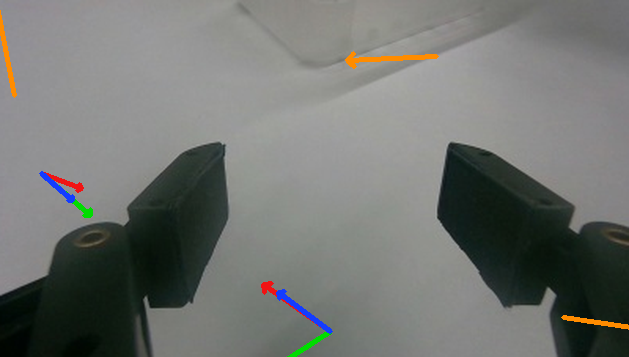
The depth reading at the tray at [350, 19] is 22.9 centimeters.
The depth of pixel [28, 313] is 6.3 centimeters.
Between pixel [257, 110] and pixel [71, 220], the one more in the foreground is pixel [71, 220].
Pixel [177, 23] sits 28.3 centimeters from the camera.
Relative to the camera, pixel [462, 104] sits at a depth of 24.0 centimeters.
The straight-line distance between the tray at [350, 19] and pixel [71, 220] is 20.2 centimeters.
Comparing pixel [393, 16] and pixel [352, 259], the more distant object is pixel [393, 16].
